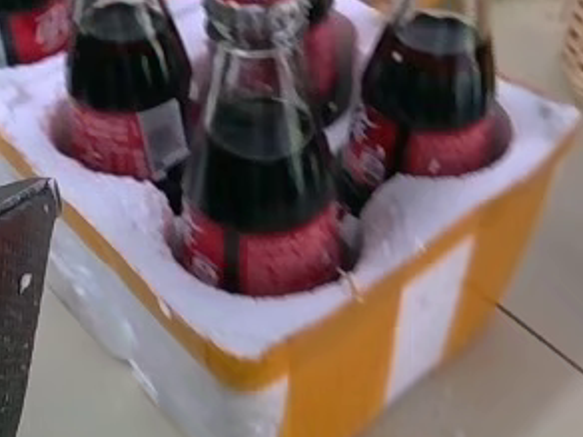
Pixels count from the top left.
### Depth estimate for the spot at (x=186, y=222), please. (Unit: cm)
24 cm.

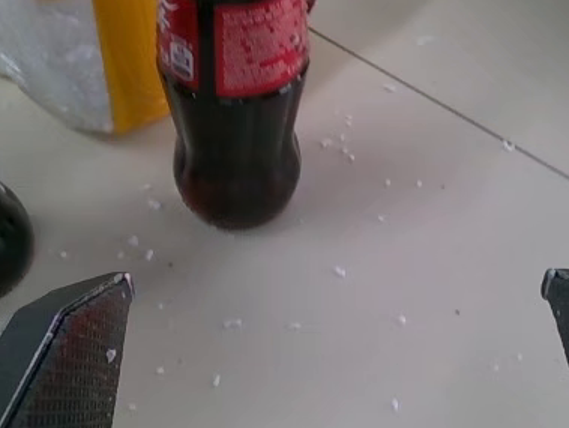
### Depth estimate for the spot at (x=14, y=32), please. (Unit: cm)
25 cm.

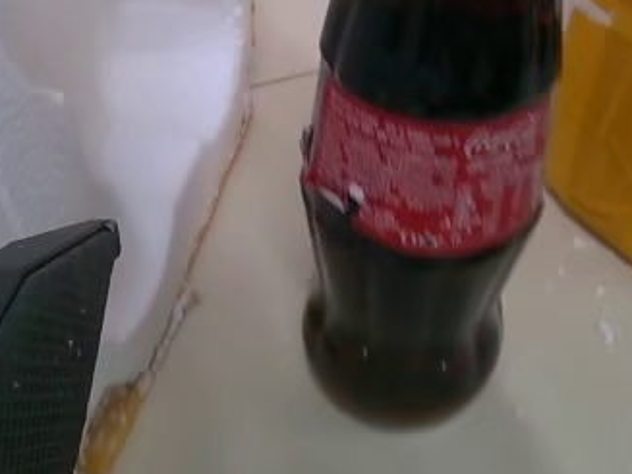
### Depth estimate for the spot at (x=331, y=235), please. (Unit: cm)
18 cm.

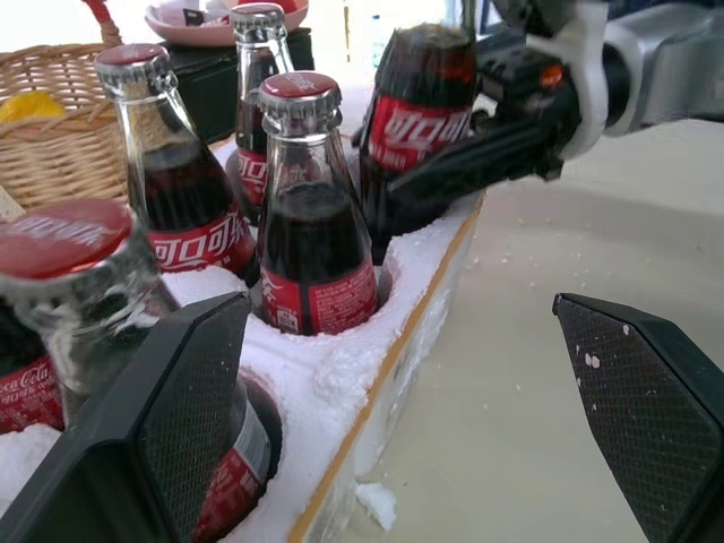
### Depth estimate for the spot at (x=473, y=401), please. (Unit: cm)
26 cm.

